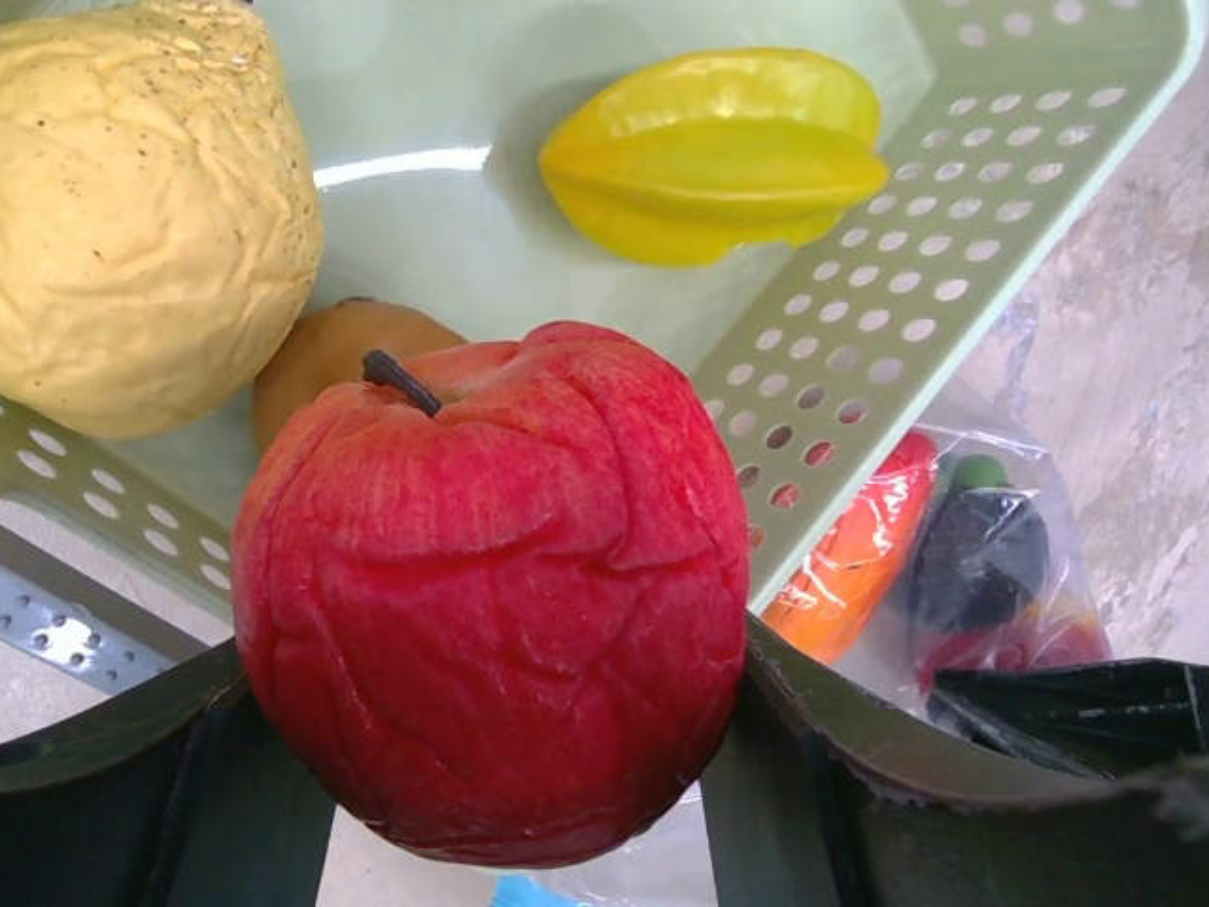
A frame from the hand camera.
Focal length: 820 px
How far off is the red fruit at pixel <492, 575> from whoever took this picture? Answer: Around 0.083m.
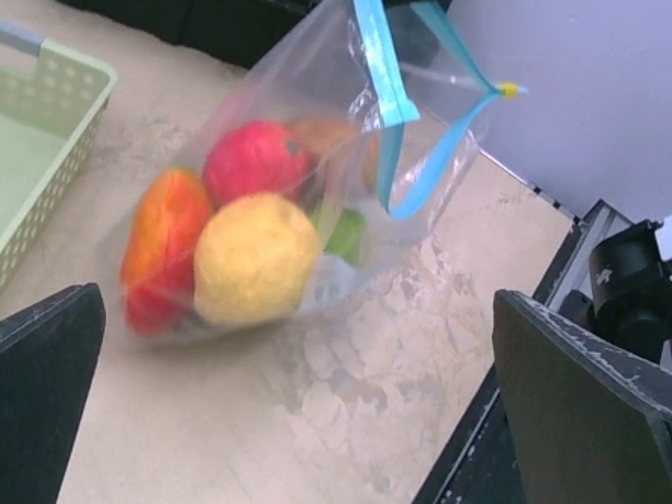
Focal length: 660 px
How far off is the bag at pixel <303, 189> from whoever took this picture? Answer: Around 0.369m.
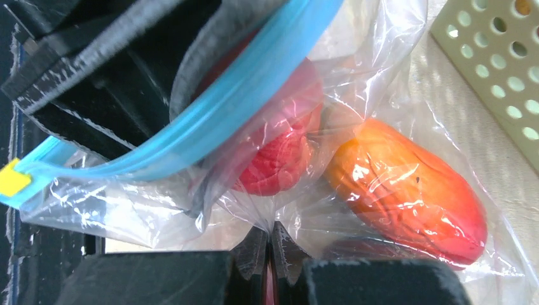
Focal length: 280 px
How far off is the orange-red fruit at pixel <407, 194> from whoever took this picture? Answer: Around 0.152m.
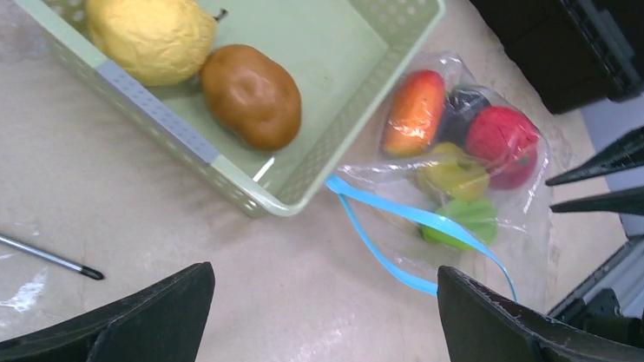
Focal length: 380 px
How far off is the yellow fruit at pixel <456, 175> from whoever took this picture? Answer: Around 0.395m.
